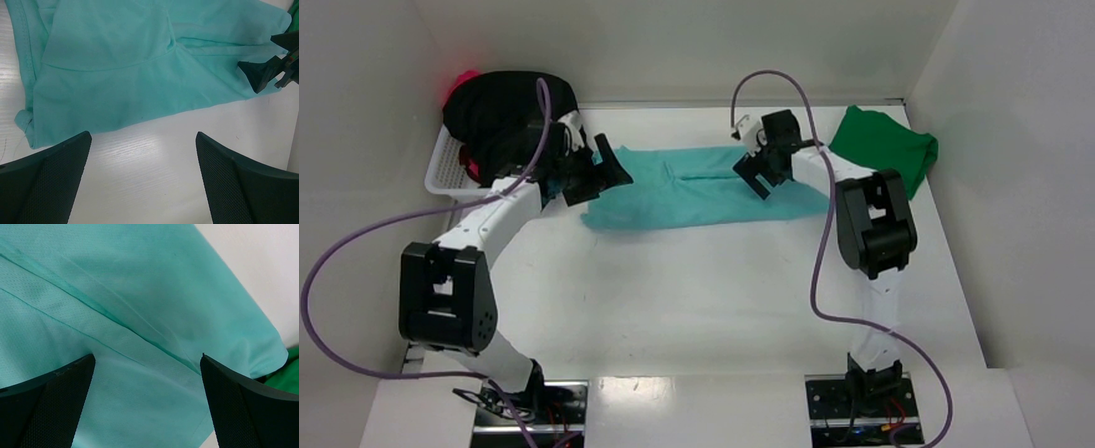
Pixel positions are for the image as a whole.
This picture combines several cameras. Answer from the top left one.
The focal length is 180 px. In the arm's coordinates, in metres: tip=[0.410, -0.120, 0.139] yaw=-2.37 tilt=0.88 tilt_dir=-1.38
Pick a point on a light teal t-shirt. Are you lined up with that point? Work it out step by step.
Light teal t-shirt: pixel (116, 70)
Going straight down, the gripper lands at: (98, 113)
Error right in the picture ≈ 0.029 m
Error up in the picture ≈ 0.057 m
Picture right, in the arm's axes = (cos(yaw), sin(yaw)) = (cos(-2.37), sin(-2.37)) = (-0.717, -0.697)
Picture up, in the arm's axes = (-sin(yaw), cos(yaw)) = (0.697, -0.717)
Move = error right × picture right + error up × picture up = 0.029 × (-0.717, -0.697) + 0.057 × (0.697, -0.717) = (0.019, -0.061) m
Target = tip + move = (0.410, -0.120) + (0.019, -0.061) = (0.429, -0.181) m
Length of the move = √(0.019² + (-0.061)²) = 0.064 m
Lined up (within 0.02 m)? 0.064 ≥ 0.02, so no
